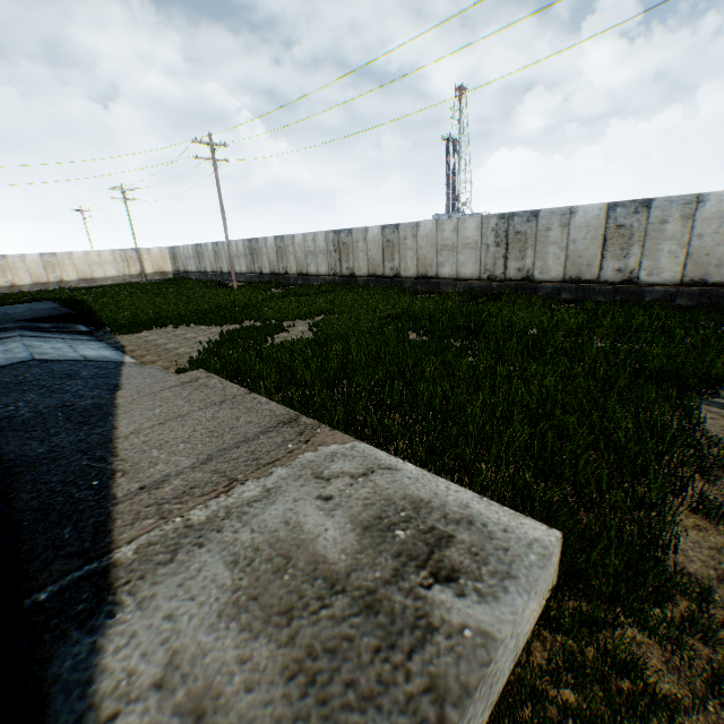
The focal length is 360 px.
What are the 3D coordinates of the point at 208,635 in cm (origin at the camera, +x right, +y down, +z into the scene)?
(-96, 171, 227)

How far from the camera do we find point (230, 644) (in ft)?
7.26

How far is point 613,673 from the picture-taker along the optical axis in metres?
2.53

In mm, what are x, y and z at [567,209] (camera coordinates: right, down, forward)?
(8060, -5973, 14211)

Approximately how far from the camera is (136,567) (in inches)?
110

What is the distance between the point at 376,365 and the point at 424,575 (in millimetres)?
6027

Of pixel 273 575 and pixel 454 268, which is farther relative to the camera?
pixel 454 268

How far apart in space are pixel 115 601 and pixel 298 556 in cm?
127

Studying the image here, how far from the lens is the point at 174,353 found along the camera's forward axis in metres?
11.3

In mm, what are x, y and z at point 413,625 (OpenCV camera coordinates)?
(321, 1639, 2256)

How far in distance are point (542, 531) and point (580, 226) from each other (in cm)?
1475

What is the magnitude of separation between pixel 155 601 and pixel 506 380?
241 inches

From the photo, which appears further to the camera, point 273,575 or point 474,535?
point 474,535

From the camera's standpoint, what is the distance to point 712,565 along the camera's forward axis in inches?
129

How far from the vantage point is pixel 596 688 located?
2.28m

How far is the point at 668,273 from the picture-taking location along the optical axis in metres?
12.6

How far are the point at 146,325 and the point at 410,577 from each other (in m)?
16.1

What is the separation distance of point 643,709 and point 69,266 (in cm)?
4894

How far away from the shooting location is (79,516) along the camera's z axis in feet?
11.1

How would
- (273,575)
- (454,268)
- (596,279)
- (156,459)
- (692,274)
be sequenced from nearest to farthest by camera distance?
(273,575) → (156,459) → (692,274) → (596,279) → (454,268)

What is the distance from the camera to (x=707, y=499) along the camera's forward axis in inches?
145

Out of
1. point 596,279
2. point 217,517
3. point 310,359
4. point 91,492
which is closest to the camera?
point 217,517

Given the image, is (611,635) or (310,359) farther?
(310,359)
